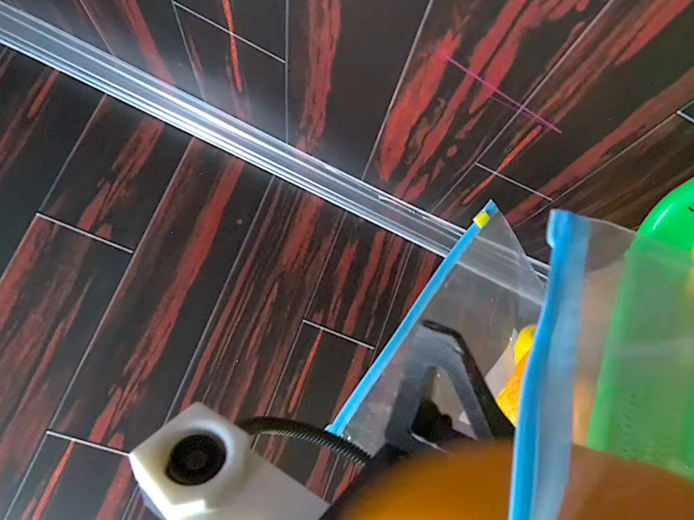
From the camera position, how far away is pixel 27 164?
82.8 centimetres

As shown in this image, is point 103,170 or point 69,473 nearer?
point 69,473

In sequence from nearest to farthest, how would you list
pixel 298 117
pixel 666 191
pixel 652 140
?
1. pixel 652 140
2. pixel 666 191
3. pixel 298 117

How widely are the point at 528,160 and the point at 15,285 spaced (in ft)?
2.137

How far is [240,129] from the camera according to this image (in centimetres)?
83.3

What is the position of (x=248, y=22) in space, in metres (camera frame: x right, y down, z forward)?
(-0.085, -0.213, 0.590)

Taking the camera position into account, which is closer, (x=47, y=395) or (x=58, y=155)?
(x=47, y=395)

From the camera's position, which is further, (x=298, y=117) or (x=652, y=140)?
(x=298, y=117)

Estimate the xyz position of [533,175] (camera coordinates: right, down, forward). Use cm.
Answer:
(22.2, -9.5, 59.8)

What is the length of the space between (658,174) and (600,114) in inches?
4.08

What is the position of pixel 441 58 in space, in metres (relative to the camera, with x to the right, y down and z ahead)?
(0.091, -0.171, 0.496)

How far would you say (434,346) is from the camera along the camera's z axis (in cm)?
19.1

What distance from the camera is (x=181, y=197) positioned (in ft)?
2.763

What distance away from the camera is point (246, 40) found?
2.028 ft

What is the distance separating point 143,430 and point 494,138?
22.53 inches

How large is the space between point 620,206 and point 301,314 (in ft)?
1.573

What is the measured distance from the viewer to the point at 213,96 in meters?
0.785

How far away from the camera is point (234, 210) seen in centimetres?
84.9

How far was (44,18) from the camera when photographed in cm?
79.1

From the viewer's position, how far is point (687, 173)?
47.6cm

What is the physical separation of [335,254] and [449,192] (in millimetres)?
213

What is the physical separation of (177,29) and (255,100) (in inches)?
4.28

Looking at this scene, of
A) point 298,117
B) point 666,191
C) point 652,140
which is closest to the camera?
point 652,140
